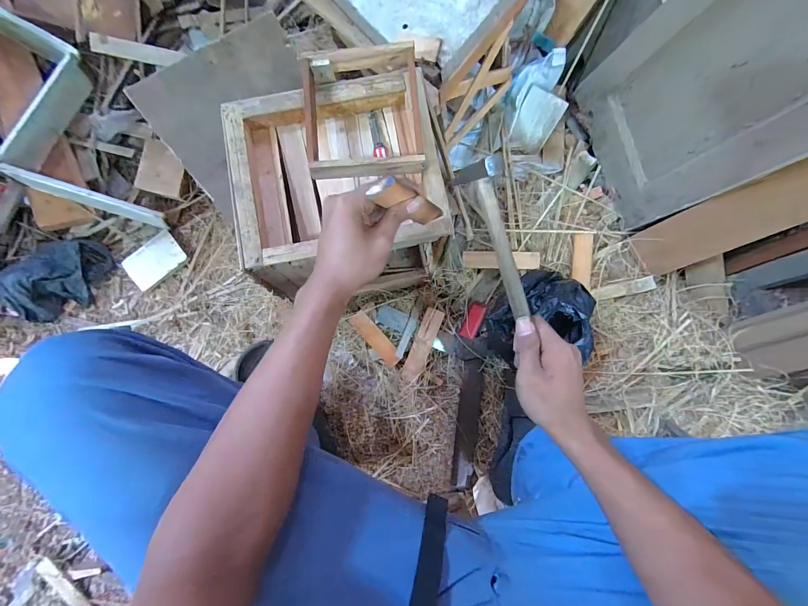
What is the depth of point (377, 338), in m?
0.676
